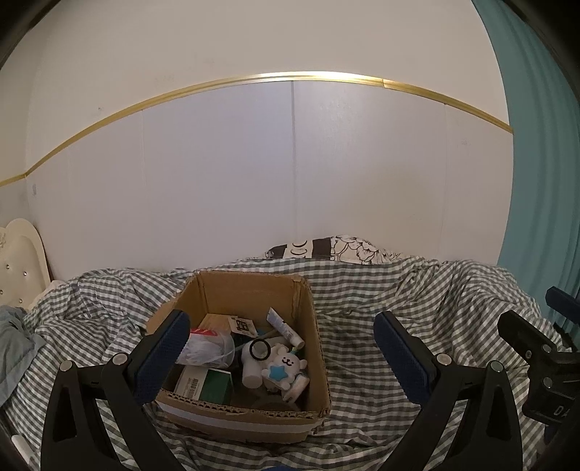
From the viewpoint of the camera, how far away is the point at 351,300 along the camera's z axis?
449 millimetres

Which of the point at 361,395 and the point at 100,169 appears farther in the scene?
the point at 100,169

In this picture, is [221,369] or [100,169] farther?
[100,169]

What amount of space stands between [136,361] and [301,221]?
442 mm

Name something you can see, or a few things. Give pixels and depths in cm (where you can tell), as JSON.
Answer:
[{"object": "open cardboard box", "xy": [253, 290], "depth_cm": 40.9}, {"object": "white tube", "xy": [284, 328], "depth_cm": 37.9}, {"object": "blue star", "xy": [280, 371], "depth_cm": 27.9}, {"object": "black ring", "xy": [260, 349]}, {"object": "cream headboard", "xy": [18, 261]}, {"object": "gold strip", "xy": [253, 80], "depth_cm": 36.8}]

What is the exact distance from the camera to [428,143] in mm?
398

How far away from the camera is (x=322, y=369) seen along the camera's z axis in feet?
0.758

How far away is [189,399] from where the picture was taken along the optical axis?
0.179 meters

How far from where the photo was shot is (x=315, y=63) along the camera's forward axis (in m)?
0.347

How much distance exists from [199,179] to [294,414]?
0.465 meters

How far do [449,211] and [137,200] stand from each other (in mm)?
786

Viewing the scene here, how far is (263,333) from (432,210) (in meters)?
0.483

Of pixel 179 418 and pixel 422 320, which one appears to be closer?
pixel 179 418

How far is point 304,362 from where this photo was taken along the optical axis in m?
0.301

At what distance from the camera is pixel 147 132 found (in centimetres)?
40.8

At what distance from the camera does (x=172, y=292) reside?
435 millimetres

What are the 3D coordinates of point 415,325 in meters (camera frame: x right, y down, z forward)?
(0.299, 0.178, 0.416)

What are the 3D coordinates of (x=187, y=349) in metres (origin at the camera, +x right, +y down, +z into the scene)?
(-0.127, 0.137, 0.254)
